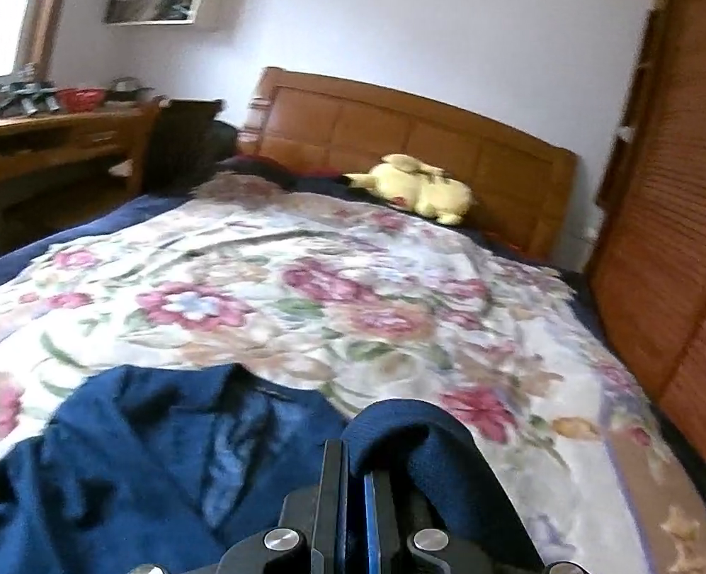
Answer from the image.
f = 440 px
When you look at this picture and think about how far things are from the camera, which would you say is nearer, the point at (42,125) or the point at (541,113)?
the point at (42,125)
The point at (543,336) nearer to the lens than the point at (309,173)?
yes
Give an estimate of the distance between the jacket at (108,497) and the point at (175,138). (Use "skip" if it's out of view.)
4.1 feet
